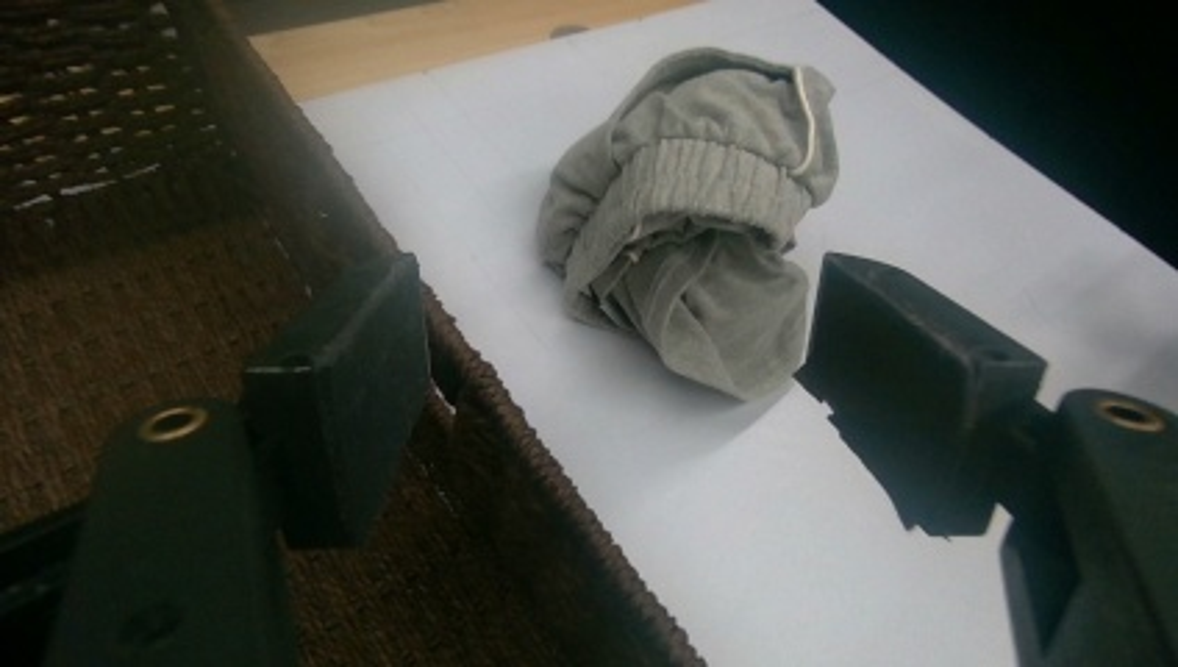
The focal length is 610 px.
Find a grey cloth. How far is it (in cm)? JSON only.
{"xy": [684, 187], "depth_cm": 24.2}
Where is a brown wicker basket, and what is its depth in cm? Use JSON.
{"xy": [184, 215], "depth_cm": 29.5}
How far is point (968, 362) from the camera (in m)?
0.075
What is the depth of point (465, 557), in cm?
24.0
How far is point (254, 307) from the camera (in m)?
0.277
